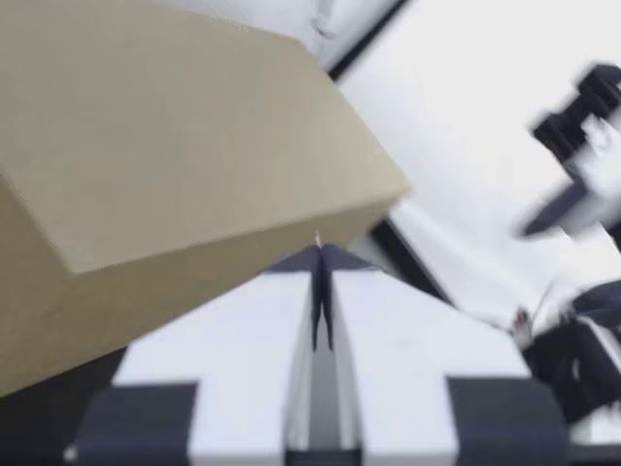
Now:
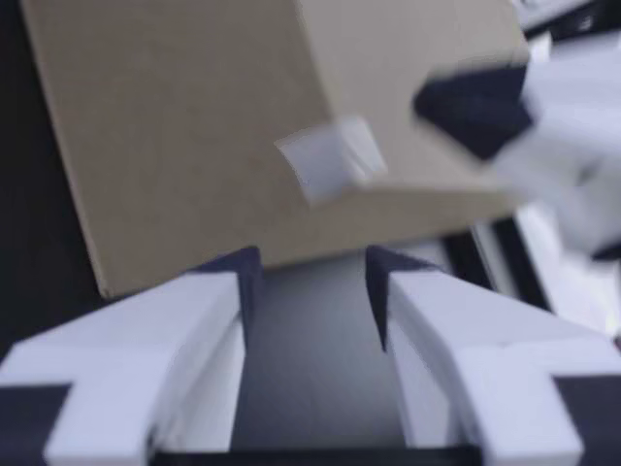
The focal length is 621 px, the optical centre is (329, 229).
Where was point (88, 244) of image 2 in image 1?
out of view
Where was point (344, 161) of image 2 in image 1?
[67, 259]
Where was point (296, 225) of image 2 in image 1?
[79, 315]
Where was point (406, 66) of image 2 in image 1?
[147, 156]
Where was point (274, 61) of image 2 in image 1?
out of view
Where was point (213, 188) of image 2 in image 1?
out of view
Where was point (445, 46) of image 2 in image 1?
[206, 120]
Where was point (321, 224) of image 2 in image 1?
[113, 306]
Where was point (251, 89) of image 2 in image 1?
out of view
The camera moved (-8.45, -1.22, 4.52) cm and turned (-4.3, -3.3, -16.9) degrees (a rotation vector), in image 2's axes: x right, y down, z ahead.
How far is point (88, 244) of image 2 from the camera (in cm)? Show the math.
Match in image 1: out of view, so can't triangulate
Depth by eye: about 24.3 cm
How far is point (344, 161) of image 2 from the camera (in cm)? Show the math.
Match in image 1: (67, 259)
Lens distortion: small
Corrected for the turn = (67, 259) rotated by (4.3, 3.3, 16.9) degrees = (116, 142)
Parallax in x = 116 - 344 = -228 px
Pixels from centre = 116 - 329 = -213 px
Depth = (focal length * move right - pixels from centre * move ahead) / parallax = (621 * (-8.45) - (-213) * 4.52) / (-228) = (-5247.45 - (-962.76)) / (-228) = -4284.69 / (-228) = 18.8 cm
